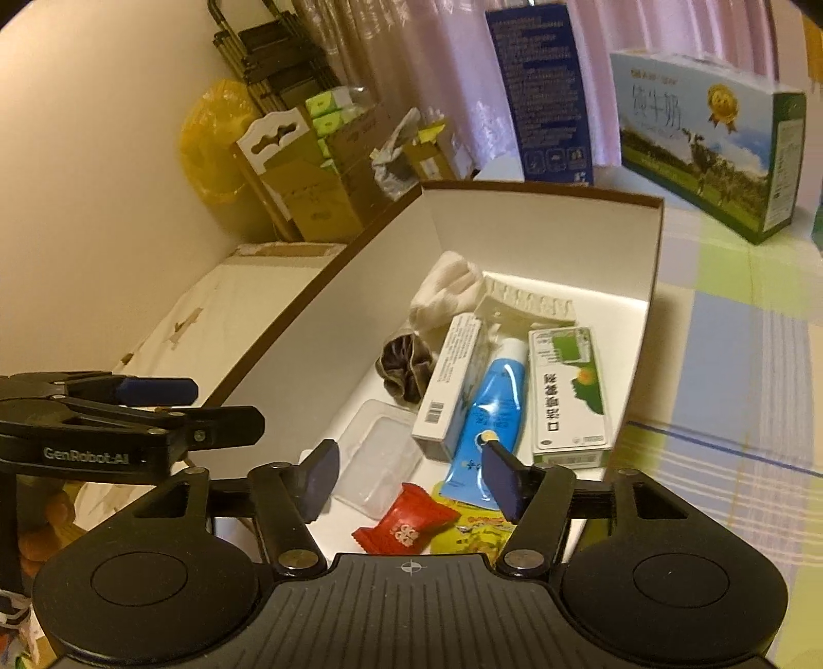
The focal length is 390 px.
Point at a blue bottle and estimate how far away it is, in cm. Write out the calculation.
Position in the image: (495, 414)
Edges: (467, 414), (519, 428)
Size in the image = √((519 - 467)² + (428 - 414)²) = 54 px
Real size ≈ 3.9 cm
Distance = focal length × real size / size in the image = 390 × 3.9 / 54 = 28.2 cm
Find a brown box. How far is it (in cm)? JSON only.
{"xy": [329, 207], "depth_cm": 103.6}
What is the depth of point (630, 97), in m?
0.376
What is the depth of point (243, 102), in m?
1.085
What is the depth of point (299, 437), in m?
0.308
